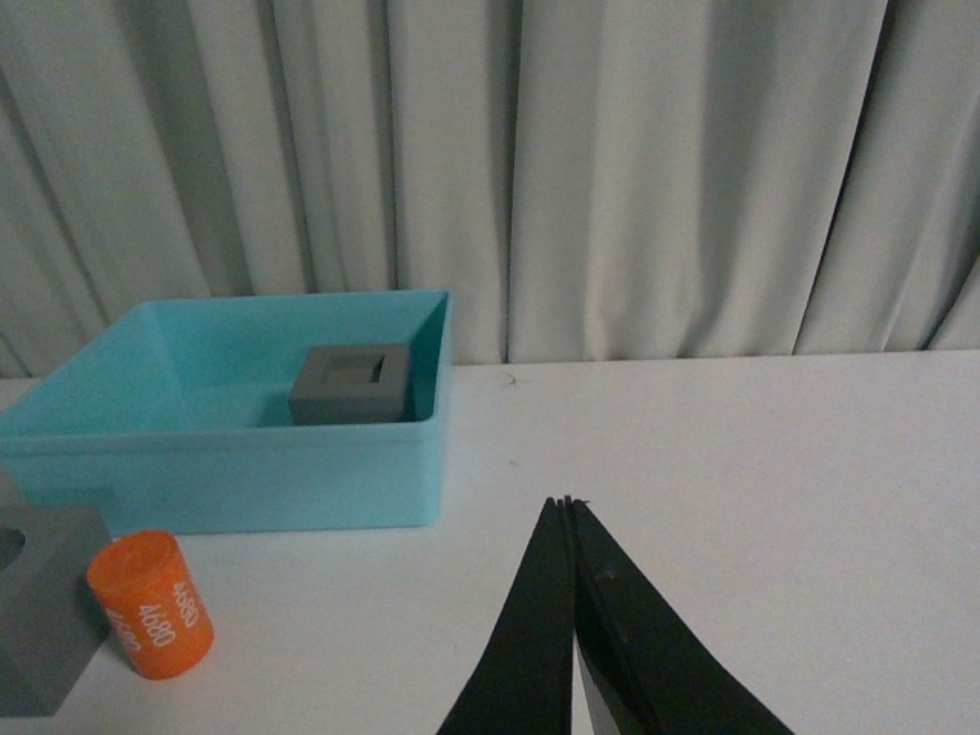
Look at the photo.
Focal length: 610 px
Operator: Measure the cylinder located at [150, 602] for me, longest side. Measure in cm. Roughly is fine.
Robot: Roughly 9 centimeters.
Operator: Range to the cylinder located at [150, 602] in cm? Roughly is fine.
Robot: Close to 33 centimeters.
